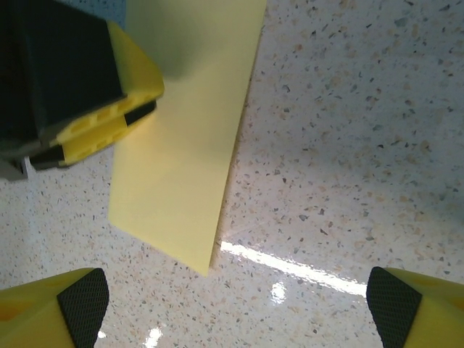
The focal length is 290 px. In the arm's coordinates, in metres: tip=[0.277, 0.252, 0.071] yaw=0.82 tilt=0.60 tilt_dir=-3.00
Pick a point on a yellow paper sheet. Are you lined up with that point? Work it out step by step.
Yellow paper sheet: at (171, 164)
Where the gripper would land if lowered vertically: (293, 233)
Error right in the picture ≈ -0.079 m
Error up in the picture ≈ 0.035 m
Picture right, in the arm's axes = (cos(yaw), sin(yaw)) = (cos(0.82), sin(0.82)) = (0.682, 0.731)
Picture up, in the arm's axes = (-sin(yaw), cos(yaw)) = (-0.731, 0.682)
Move = error right × picture right + error up × picture up = -0.079 × (0.682, 0.731) + 0.035 × (-0.731, 0.682) = (-0.079, -0.034) m
Goal = tip + move = (0.277, 0.252) + (-0.079, -0.034) = (0.198, 0.218) m
Length of the move = √((-0.079)² + (-0.034)²) = 0.086 m
Lined up (within 0.02 m)? 0.086 ≥ 0.02, so no
